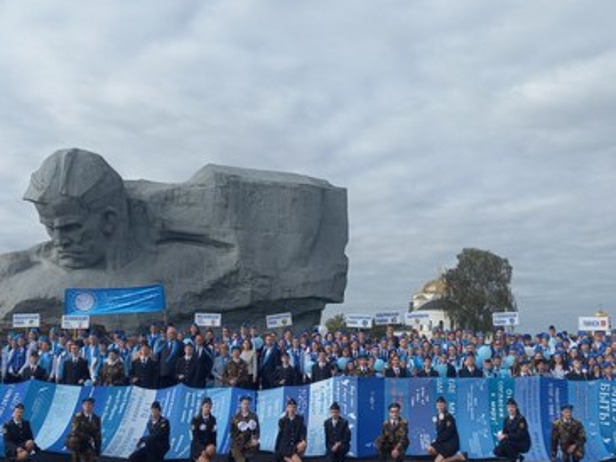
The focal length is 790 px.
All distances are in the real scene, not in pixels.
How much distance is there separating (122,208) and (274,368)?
10084 millimetres

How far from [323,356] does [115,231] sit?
10176 millimetres

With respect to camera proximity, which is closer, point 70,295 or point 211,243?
point 70,295

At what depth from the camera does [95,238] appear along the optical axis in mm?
23459

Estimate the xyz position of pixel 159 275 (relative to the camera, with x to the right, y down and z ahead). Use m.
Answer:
(-4.47, 1.37, 24.13)

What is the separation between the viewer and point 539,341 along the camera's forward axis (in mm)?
19579

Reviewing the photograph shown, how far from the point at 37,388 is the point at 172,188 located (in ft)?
38.5

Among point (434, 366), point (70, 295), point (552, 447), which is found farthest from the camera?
point (70, 295)

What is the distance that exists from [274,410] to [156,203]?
1239 cm

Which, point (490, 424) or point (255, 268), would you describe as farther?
point (255, 268)

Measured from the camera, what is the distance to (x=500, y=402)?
550 inches

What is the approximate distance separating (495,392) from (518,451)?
131 centimetres

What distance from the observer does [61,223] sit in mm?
22894

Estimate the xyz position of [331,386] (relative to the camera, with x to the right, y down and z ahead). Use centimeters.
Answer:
(42, 280, 1409)

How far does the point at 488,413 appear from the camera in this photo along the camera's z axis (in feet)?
45.7

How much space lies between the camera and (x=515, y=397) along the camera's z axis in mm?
14067

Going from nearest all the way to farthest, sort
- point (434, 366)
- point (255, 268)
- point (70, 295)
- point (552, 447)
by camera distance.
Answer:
point (552, 447) → point (434, 366) → point (70, 295) → point (255, 268)

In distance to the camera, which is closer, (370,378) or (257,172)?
(370,378)

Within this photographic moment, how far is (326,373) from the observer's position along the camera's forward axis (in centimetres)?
1573

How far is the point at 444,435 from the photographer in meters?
13.2

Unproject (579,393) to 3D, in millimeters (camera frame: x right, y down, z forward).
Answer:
(4944, 2962, 14085)

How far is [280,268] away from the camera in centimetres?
2541

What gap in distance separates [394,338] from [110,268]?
9.59 metres
